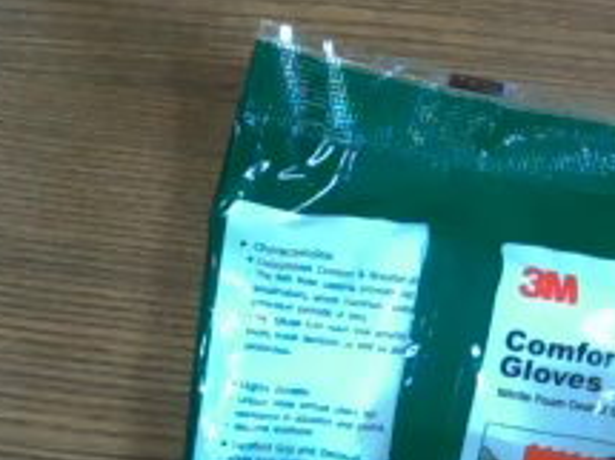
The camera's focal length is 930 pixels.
Tell me the distance between the camera and pixel (x=613, y=215). Reply in plain English.

I'd estimate 25.1 cm.

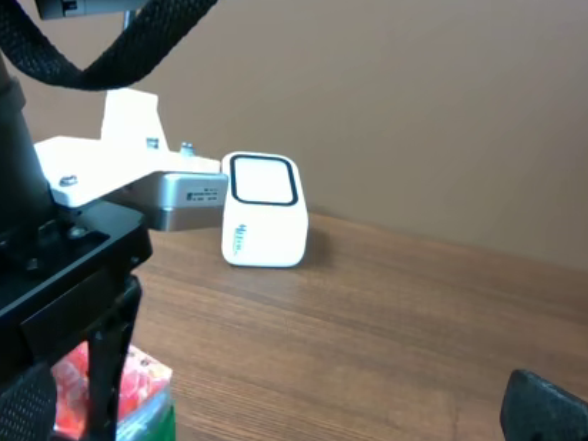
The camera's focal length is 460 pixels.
Tell me the distance between the camera and pixel (x=407, y=150). Reply in plain English.

I'd estimate 58.3 cm.

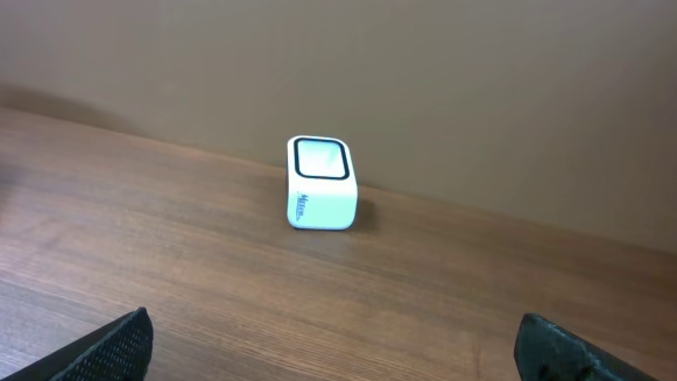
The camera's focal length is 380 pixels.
Tell me the distance between the camera and pixel (x=424, y=40). Reply in plain English.

I'd estimate 53.0 cm.

